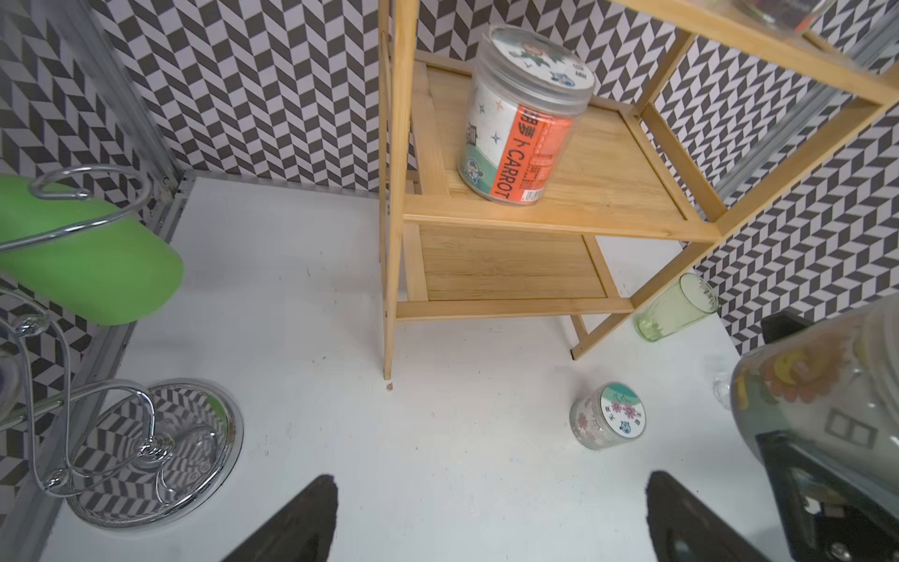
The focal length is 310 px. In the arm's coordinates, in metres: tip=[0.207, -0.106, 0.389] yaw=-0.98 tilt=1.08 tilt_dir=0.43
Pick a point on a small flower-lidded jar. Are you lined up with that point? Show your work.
Small flower-lidded jar: at (608, 416)
Going straight down, the gripper lands at: (394, 513)
Error right in the picture ≈ 0.275 m
Error up in the picture ≈ 0.108 m
Picture right, in the arm's axes = (cos(yaw), sin(yaw)) = (cos(-0.98), sin(-0.98)) = (0.557, -0.830)
Picture up, in the arm's axes = (-sin(yaw), cos(yaw)) = (0.830, 0.557)
Move = error right · picture right + error up · picture up = 0.275 · (0.557, -0.830) + 0.108 · (0.830, 0.557) = (0.243, -0.168) m
Goal = tip + move = (0.207, -0.106) + (0.243, -0.168) = (0.450, -0.274) m
Distance to move = √(0.243² + (-0.168)²) = 0.295 m
Lined up (within 0.02 m)? 0.295 ≥ 0.02, so no
